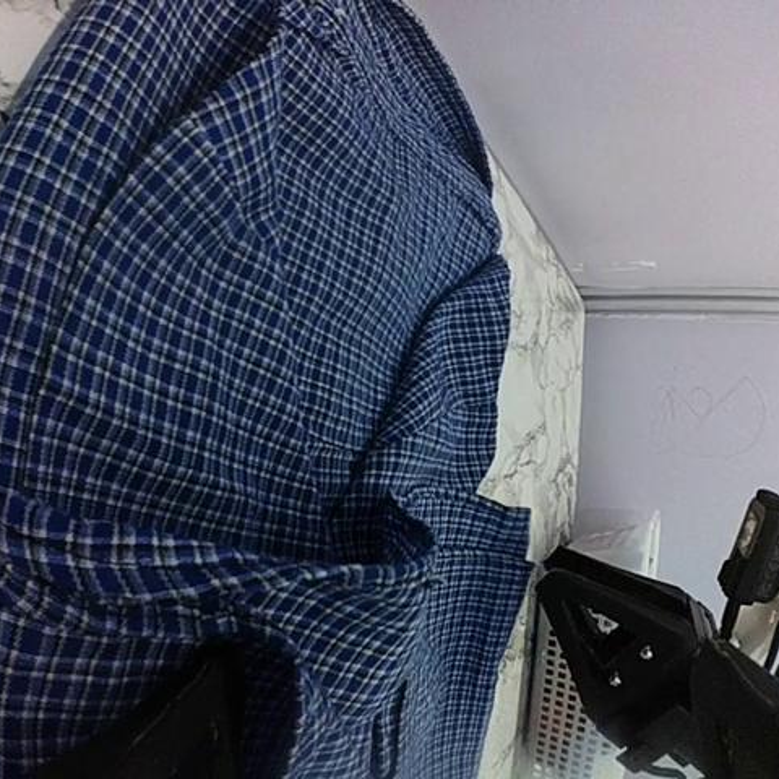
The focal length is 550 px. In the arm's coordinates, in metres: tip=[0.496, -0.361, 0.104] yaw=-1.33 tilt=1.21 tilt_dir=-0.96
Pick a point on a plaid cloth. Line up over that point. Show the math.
Plaid cloth: pixel (219, 315)
Spot straight below the gripper: (343, 654)
Gap right in the picture ~ 0.022 m (measured parallel to the ground, though from here the point appears left of the landing spot)
Gap up in the picture ~ 0.073 m
Picture right, in the arm's axes = (cos(yaw), sin(yaw)) = (cos(-1.33), sin(-1.33)) = (0.238, -0.971)
Picture up, in the arm's axes = (-sin(yaw), cos(yaw)) = (0.971, 0.238)
Move = gap right * picture right + gap up * picture up = 0.022 * (0.238, -0.971) + 0.073 * (0.971, 0.238) = (0.076, -0.004) m
New position = tip + move = (0.496, -0.361) + (0.076, -0.004) = (0.572, -0.365) m
Length of the move = sqrt(0.076**2 + (-0.004)**2) = 0.076 m
Lined up before the move (within 0.02 m)? 0.076 >= 0.02, so no
